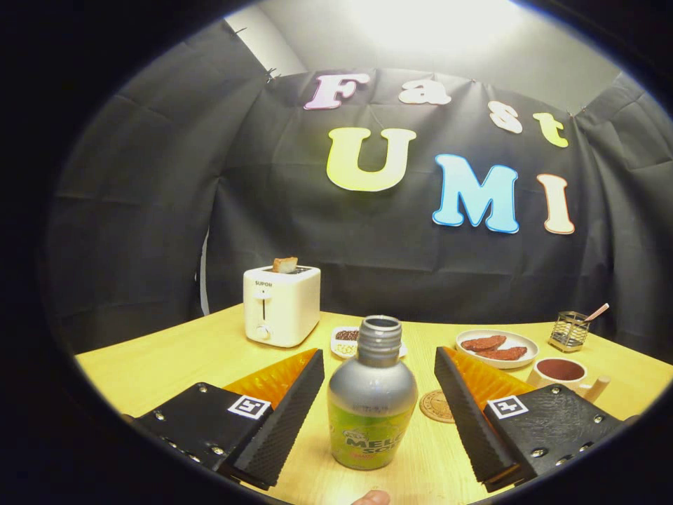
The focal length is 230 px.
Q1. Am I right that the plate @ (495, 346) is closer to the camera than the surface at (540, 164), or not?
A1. Yes

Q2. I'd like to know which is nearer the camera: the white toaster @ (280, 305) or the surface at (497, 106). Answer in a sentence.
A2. Comparing the white toaster @ (280, 305) and the surface at (497, 106), the smaller distance from the camera belongs to the white toaster @ (280, 305).

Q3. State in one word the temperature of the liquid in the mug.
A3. Unknown

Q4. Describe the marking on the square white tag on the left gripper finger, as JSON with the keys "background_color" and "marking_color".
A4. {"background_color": "white", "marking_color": "black"}

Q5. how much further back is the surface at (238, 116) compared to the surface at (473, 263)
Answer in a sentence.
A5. Seen from the camera, the surface at (238, 116) lies further off than the surface at (473, 263) by about 182 millimeters.

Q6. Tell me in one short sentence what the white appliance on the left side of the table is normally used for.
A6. It is used for toasting slices of bread.

